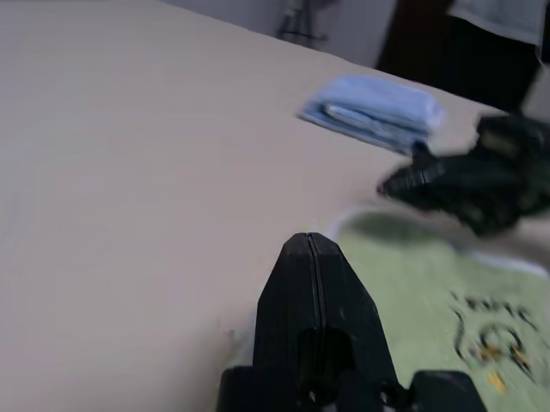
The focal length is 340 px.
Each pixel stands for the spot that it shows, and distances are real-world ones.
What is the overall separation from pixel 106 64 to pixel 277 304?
567 millimetres

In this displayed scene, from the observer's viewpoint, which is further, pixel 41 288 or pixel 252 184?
pixel 252 184

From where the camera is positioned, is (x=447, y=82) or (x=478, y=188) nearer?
(x=478, y=188)

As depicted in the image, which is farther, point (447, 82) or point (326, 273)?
point (447, 82)

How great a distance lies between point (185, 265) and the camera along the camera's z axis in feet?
0.781

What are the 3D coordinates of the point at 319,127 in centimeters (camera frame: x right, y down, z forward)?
(5.7, -11.0, 44.9)

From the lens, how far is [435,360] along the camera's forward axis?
201 millimetres

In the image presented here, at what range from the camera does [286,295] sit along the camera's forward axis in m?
0.084

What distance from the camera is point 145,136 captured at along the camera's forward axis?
1.202ft

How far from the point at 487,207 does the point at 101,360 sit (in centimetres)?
24.3

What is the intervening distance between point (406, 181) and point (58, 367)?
8.39 inches

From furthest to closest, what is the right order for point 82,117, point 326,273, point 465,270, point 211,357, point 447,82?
point 447,82 > point 82,117 > point 465,270 > point 211,357 > point 326,273

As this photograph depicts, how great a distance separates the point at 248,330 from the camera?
205mm

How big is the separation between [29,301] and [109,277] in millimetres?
44

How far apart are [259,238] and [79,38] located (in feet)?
1.917

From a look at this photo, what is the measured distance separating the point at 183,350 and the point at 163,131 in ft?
0.868

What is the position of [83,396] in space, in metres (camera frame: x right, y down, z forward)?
(-0.094, 0.091, 0.166)

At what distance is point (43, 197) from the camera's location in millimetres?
272

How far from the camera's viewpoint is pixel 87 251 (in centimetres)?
23.6

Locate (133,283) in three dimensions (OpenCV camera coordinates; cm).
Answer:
(-9.2, 4.7, 22.1)

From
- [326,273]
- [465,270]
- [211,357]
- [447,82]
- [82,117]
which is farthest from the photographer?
[447,82]

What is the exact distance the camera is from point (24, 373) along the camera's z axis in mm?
171

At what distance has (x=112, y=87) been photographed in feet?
1.493
